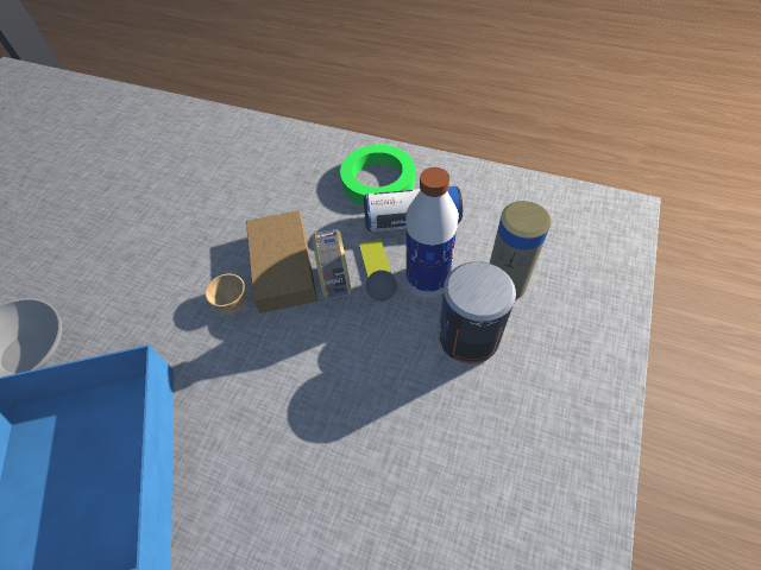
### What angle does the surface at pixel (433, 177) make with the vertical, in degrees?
90

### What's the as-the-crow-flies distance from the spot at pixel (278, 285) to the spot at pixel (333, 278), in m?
0.08

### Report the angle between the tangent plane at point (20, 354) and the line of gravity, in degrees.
90

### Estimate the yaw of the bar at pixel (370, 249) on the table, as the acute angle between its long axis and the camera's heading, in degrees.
10

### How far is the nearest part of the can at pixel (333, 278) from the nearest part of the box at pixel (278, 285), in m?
0.01

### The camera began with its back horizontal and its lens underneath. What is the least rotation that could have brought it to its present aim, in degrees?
34

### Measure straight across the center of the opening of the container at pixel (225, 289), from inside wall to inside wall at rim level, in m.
0.05

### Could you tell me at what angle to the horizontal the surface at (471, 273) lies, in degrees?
0

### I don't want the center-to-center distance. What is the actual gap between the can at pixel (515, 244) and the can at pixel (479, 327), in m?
0.03

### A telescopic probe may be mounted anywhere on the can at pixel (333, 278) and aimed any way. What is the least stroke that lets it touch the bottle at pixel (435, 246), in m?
0.07

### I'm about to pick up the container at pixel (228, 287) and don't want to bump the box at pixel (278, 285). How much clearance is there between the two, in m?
0.01

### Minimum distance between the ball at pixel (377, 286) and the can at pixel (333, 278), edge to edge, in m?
0.02

